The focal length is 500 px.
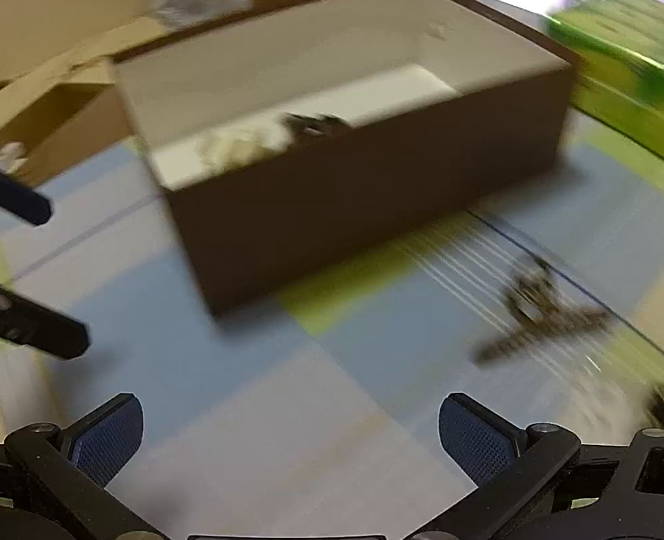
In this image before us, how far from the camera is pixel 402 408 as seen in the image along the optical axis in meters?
0.291

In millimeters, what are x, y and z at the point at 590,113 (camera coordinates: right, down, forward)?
(282, -168, 476)

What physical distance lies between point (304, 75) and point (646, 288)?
15.48 inches

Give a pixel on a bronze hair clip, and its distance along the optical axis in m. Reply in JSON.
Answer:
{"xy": [534, 314], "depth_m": 0.329}

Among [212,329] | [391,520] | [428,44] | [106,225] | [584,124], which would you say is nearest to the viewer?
[391,520]

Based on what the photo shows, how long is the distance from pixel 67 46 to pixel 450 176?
1.626 m

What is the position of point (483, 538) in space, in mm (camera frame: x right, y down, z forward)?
(21, 36, 59)

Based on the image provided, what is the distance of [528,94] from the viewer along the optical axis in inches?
13.24

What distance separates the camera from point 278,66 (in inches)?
19.32

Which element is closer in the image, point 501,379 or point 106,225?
point 501,379

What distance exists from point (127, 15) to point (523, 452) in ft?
6.147

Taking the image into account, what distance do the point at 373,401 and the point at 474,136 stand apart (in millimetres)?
194

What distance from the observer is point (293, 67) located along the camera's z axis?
1.641ft

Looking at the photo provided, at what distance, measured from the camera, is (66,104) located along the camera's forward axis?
1.004 meters

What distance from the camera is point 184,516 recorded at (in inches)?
9.82

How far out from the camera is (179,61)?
43.4cm

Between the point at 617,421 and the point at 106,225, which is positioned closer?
the point at 617,421

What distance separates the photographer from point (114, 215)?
0.418m
